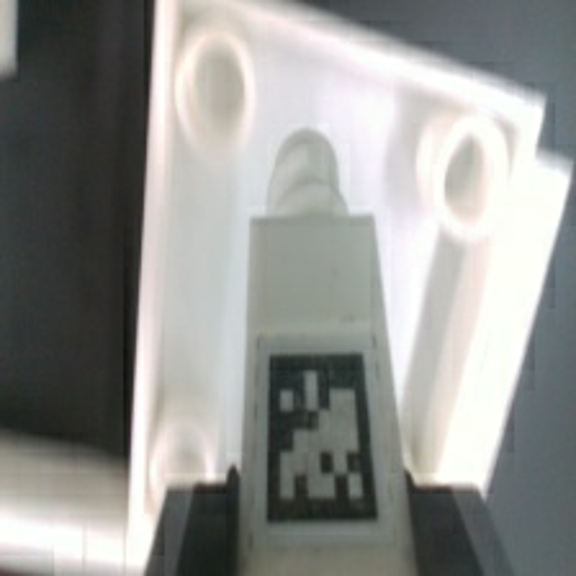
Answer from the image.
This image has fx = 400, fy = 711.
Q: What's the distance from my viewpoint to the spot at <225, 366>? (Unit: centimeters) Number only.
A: 22.3
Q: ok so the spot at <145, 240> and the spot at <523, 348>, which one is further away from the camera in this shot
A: spot at <523, 348>
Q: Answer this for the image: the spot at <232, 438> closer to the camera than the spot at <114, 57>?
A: No
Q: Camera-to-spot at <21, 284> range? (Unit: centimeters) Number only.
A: 20.5
